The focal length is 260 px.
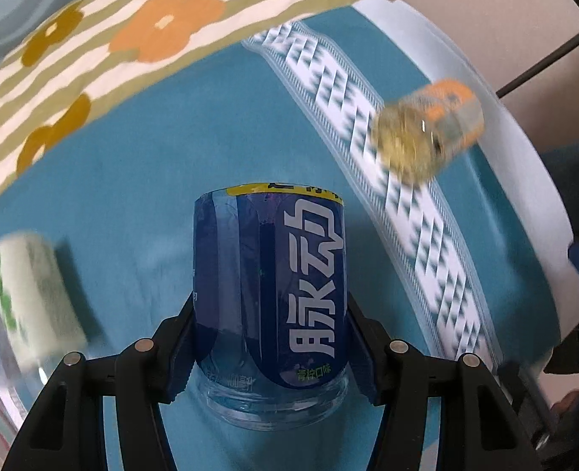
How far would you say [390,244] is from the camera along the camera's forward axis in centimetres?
17.1

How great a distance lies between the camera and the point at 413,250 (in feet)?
0.565

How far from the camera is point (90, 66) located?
1.185 feet

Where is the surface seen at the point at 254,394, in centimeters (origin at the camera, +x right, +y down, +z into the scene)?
(-1.1, 5.2, 7.4)

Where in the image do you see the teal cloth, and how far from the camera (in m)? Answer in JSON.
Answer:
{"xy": [118, 207], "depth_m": 0.156}

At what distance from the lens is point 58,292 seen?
12.2 cm

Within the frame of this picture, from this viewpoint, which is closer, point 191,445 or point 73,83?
point 191,445

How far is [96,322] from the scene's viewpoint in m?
0.141

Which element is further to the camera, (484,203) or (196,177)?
(484,203)

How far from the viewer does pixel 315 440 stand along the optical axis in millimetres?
144

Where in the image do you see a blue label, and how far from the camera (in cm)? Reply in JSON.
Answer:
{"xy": [271, 291], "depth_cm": 7.8}

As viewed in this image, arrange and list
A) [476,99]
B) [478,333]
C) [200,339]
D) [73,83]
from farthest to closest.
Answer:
[73,83] → [478,333] → [476,99] → [200,339]

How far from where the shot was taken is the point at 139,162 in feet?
0.533

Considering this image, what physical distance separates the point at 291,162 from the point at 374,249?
81mm

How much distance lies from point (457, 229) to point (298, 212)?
0.163 m

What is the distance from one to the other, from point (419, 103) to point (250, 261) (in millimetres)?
139

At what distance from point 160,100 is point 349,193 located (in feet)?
0.540

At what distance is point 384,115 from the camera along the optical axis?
0.162m

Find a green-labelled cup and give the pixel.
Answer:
(37, 296)

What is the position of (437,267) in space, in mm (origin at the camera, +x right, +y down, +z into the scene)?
(110, 24, 172)
